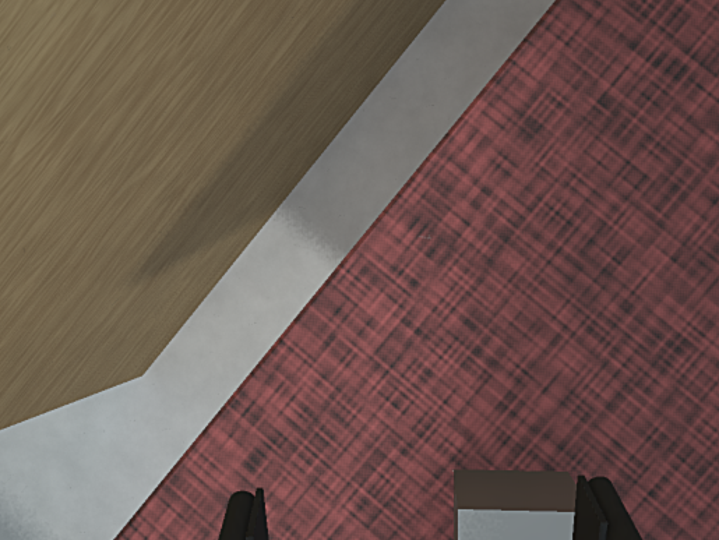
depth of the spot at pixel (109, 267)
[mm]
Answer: 575 mm
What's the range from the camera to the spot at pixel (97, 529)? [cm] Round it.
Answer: 94 cm
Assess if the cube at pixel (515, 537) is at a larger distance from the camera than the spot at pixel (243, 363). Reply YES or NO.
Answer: NO
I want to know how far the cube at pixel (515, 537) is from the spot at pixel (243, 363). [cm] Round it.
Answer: 73 cm
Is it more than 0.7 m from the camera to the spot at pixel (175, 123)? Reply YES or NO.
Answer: NO
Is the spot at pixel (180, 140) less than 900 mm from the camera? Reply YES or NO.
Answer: YES
